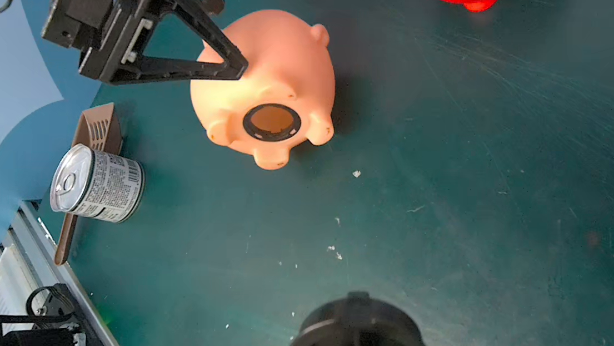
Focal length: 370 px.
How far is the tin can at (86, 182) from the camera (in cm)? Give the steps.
Physical size ~ 10.0 cm
Opposite edges: (55, 173), (139, 199)
Size in pixels = sqrt((139 - 55)**2 + (199 - 173)**2) = 88 px
Distance = focal length * physical size / size in pixels = 370 * 10.0 / 88 = 42.0 cm
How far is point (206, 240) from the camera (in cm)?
37.8
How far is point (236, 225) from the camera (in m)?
0.364
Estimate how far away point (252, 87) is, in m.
0.261
